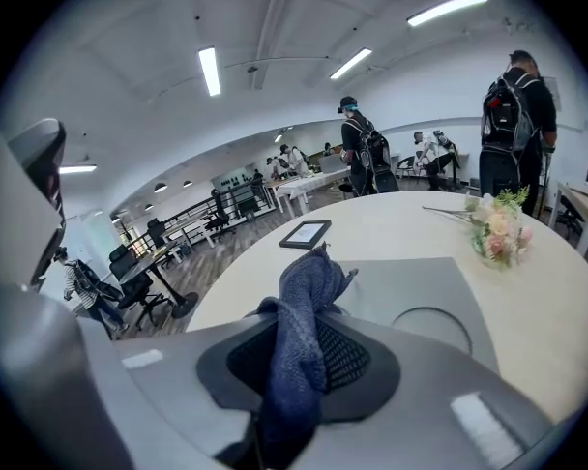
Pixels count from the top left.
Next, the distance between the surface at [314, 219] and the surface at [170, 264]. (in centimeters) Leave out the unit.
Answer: 383.9
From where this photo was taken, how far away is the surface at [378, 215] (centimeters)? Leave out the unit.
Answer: 43.0
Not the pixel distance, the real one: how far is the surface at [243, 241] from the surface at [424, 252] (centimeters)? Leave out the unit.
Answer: 279.3
